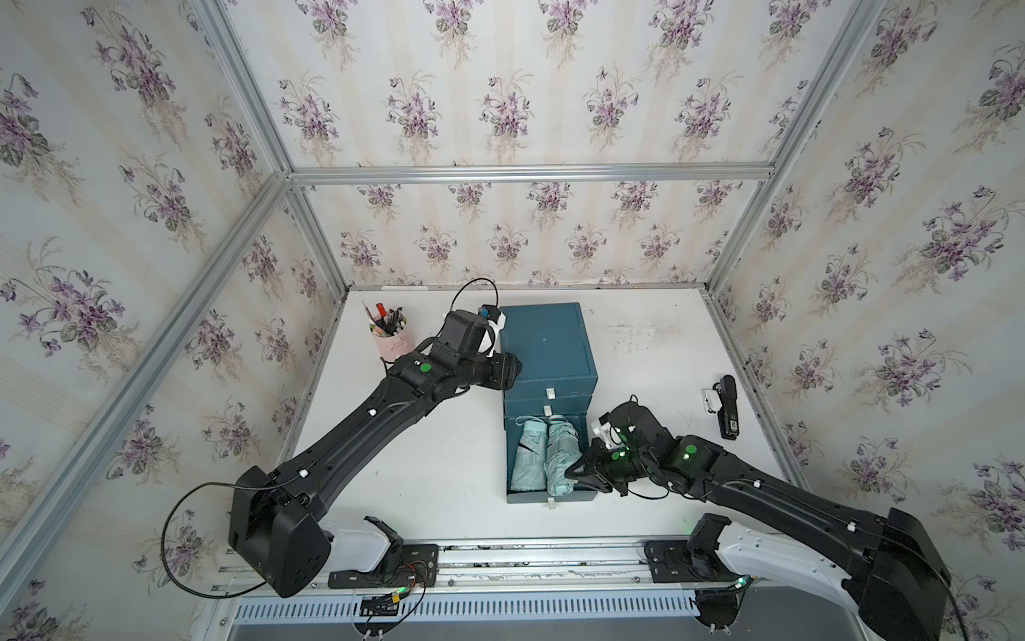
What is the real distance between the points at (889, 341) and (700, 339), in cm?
42.7
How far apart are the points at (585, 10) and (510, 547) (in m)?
1.059
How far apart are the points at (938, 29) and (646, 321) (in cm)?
75.9
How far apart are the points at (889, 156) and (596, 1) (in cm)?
62.0
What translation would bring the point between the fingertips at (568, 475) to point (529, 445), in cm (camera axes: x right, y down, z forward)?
-7.1, -2.6, 10.4
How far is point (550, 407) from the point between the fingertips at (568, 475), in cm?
14.1
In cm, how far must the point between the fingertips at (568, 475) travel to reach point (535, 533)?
14.3
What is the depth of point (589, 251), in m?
1.191
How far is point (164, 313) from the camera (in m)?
0.643
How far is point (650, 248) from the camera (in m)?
1.189
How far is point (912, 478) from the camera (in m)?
0.693
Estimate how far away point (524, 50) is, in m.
0.801
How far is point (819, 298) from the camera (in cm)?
88.9
